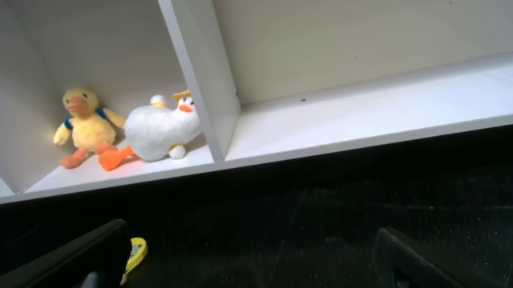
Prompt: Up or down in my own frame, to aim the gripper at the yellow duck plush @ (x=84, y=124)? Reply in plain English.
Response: Shift down.

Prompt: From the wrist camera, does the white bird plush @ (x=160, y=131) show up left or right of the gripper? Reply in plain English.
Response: Confirmed: left.

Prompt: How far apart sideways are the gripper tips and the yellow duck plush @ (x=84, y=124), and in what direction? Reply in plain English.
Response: Best guess: 28.7 centimetres to the left.

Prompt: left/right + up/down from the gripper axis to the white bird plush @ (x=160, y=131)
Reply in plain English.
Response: Go 12.7 centimetres to the left and 7.1 centimetres down.

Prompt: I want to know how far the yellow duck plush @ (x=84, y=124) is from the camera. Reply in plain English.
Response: The depth is 43.0 centimetres.

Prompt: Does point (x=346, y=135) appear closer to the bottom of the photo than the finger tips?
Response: No.

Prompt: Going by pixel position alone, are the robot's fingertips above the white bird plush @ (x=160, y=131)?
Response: No.

